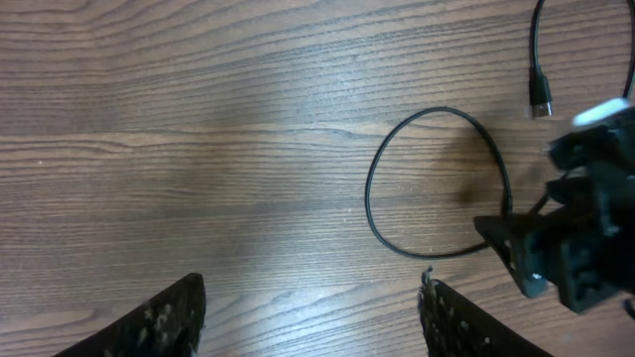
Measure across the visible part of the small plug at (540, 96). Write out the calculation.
Physical size ≈ 4.7 cm
Endpoints: (540, 68), (540, 116)
Size in pixels = 116 − 68 = 48 px
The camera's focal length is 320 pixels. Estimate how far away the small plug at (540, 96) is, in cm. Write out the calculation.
Depth = focal length × physical size ÷ size in pixels = 320 × 4.7 ÷ 48 = 31.3 cm
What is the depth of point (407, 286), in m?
0.338
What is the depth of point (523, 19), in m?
0.306
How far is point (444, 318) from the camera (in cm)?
8.1
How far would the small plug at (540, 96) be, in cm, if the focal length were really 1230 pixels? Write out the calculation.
Depth = focal length × physical size ÷ size in pixels = 1230 × 4.7 ÷ 48 = 120.4 cm
